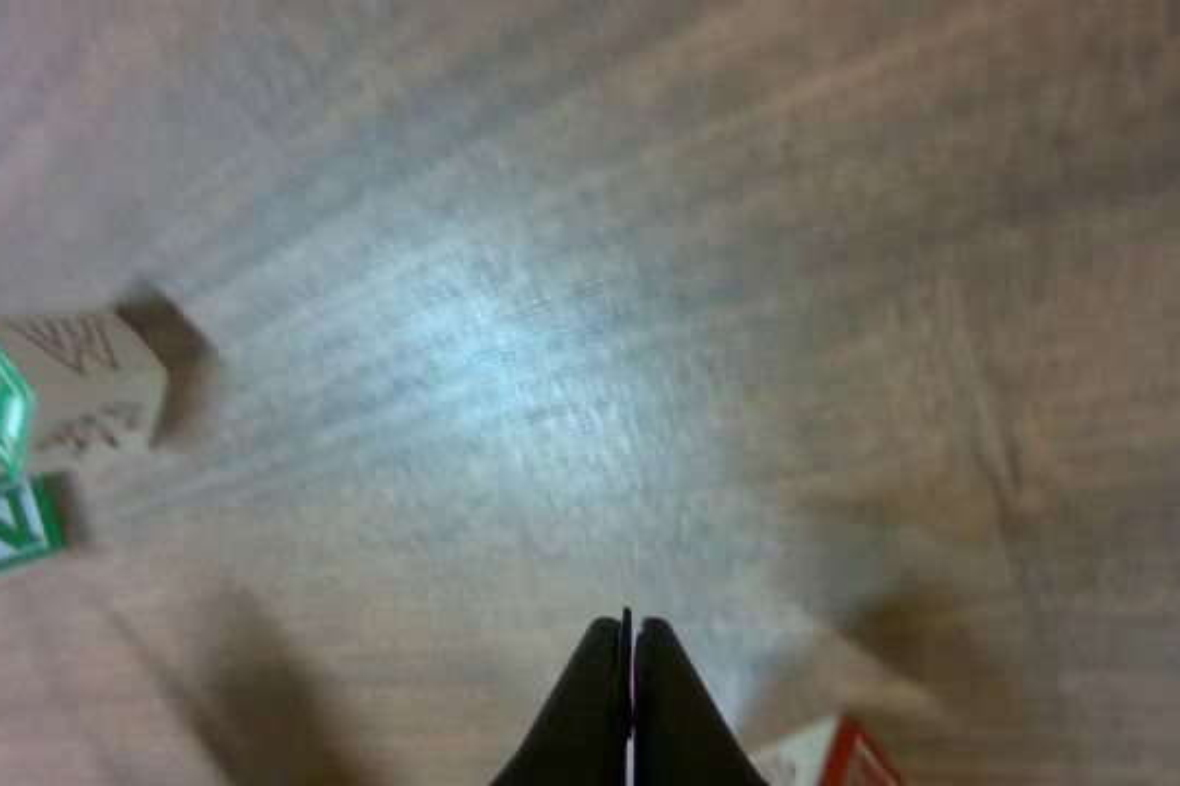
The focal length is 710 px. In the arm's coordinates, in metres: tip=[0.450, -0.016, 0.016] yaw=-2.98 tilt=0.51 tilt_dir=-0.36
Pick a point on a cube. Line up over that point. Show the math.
Cube: pixel (62, 378)
Spot straight below the gripper: (700, 574)
Gap right in the image ≈ -0.150 m
Gap up in the image ≈ 0.024 m
Image right, in the arm's axes = (cos(yaw), sin(yaw)) = (cos(-2.98), sin(-2.98)) = (-0.987, -0.161)
Image up, in the arm's axes = (-sin(yaw), cos(yaw)) = (0.161, -0.987)
Move = gap right * image right + gap up * image up = -0.150 * (-0.987, -0.161) + 0.024 * (0.161, -0.987) = (0.152, 0.000) m
Target = tip + move = (0.450, -0.016) + (0.152, 0.000) = (0.602, -0.016) m
Distance to move = sqrt(0.152^2 + 0.000^2) = 0.152 m
Lined up before moving (within 0.02 m)? 0.152 >= 0.02, so no
